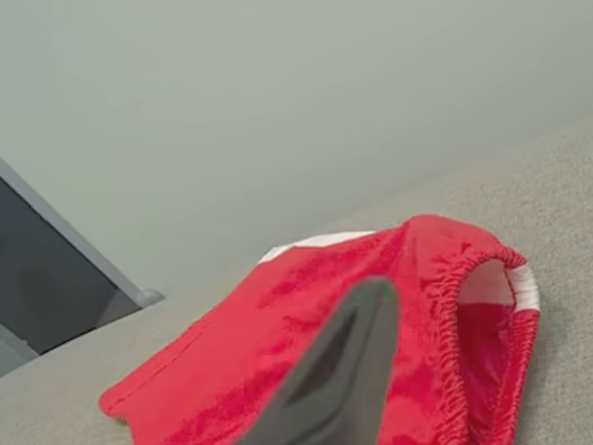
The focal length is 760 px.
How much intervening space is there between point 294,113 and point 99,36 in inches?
7.84

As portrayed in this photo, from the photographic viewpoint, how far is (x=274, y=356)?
39.1cm

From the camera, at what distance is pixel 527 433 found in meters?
0.26

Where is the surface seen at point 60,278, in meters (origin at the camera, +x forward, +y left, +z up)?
(1.444, 0.373, -0.089)

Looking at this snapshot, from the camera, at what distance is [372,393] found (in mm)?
94

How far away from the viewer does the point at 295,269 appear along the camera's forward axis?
17.99 inches

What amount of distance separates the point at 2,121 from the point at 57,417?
0.43 metres

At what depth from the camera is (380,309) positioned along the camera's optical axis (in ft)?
0.32

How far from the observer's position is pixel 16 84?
88.8 centimetres

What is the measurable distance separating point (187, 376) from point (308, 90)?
0.43 metres

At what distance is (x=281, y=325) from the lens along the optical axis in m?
0.41

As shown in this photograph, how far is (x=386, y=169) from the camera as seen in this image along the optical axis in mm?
841

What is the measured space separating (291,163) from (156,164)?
15.2cm

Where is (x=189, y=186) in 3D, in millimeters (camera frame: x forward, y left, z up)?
(937, 115, 43)

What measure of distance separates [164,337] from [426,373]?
1.094 ft

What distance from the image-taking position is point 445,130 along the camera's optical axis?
787 mm

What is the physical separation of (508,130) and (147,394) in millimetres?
454

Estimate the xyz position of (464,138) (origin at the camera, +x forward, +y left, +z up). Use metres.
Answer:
(0.784, -0.169, 0.087)
